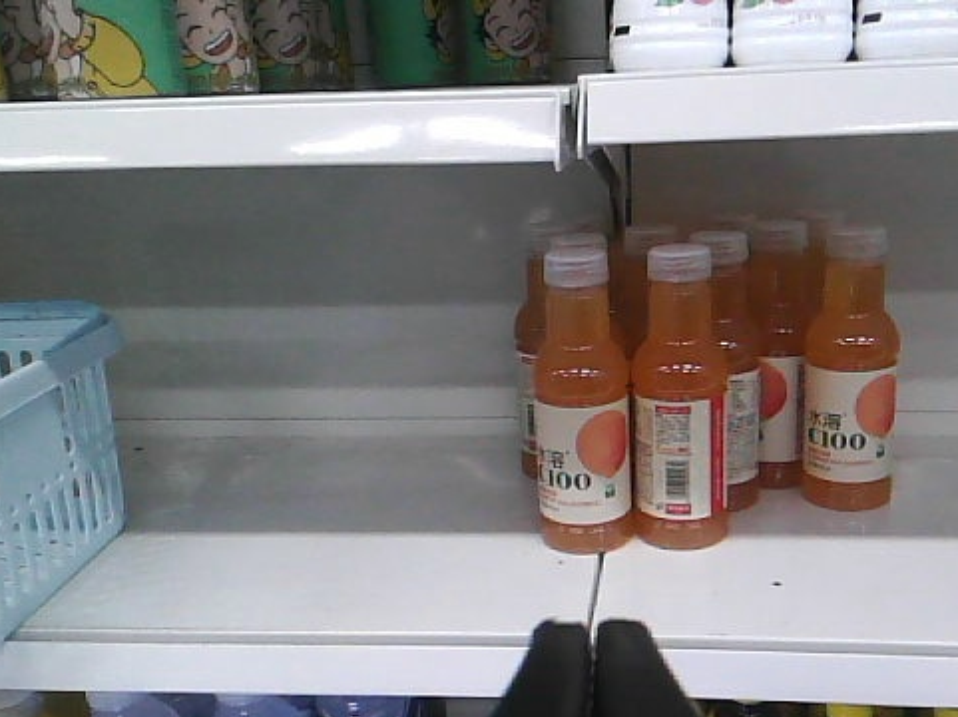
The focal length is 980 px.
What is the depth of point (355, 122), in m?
0.461
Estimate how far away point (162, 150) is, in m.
0.473
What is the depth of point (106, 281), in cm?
88.1
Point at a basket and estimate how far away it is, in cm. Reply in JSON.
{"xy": [38, 469], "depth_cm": 60.1}
